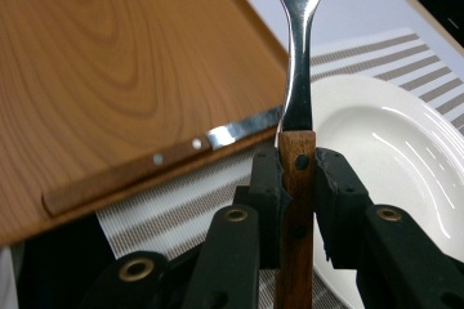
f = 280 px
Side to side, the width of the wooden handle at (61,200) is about 1.3 cm.
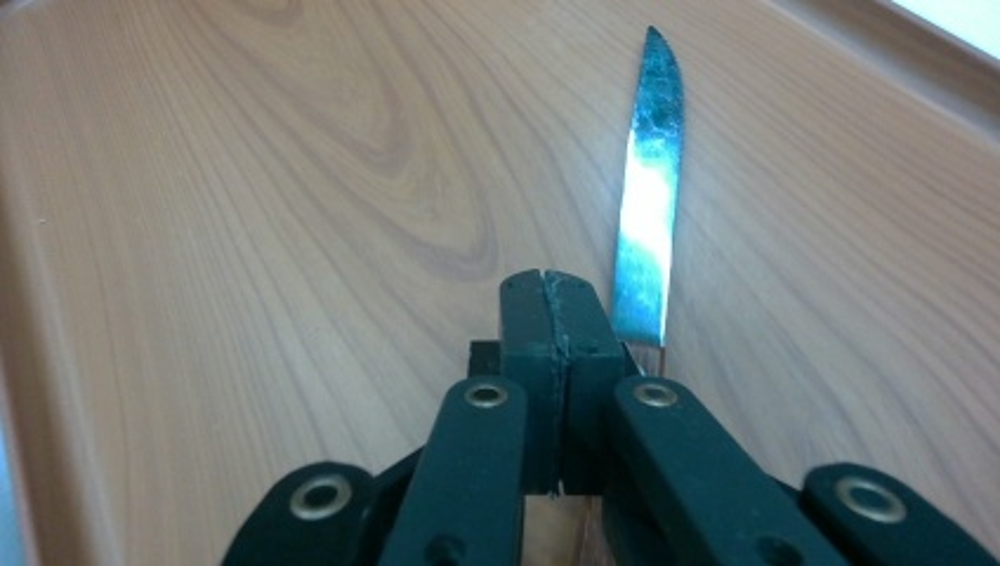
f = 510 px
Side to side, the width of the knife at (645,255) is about 1.4 cm.
